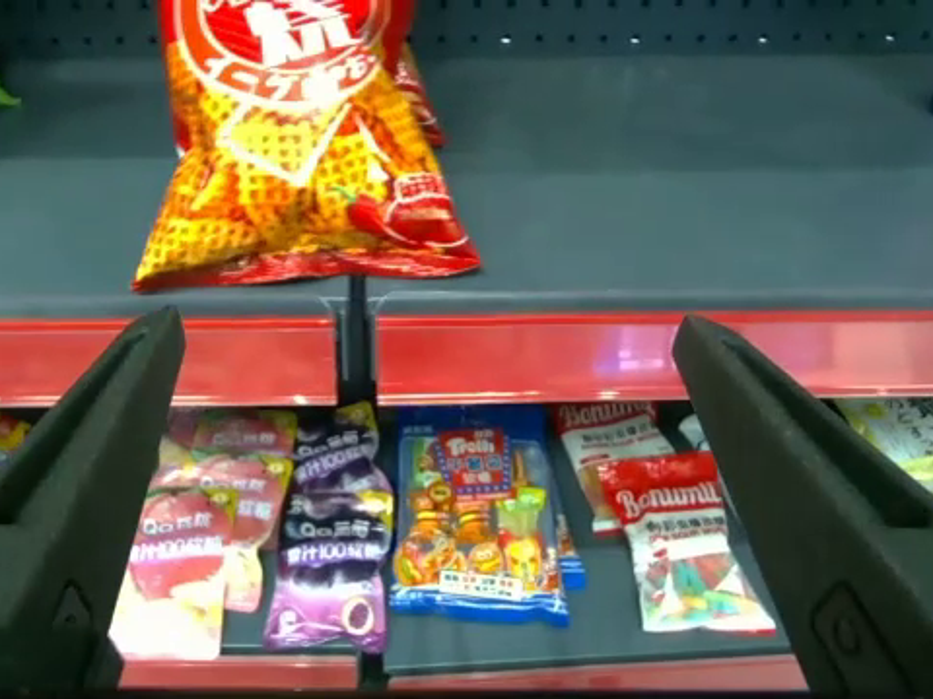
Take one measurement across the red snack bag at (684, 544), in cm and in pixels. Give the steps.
Actual span ≈ 14.0 cm
Opposite edges: (659, 457), (710, 629)
Span in pixels = √((710 - 659)² + (629 - 457)²) = 179 px
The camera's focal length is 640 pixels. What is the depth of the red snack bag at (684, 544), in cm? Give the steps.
Depth = focal length × actual span / span in pixels = 640 × 14.0 / 179 = 50.1 cm
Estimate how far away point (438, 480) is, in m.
0.54
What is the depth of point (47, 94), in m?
0.37
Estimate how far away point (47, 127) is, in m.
0.34
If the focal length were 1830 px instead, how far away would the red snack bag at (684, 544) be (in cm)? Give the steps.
Depth = focal length × actual span / span in pixels = 1830 × 14.0 / 179 = 143.1 cm
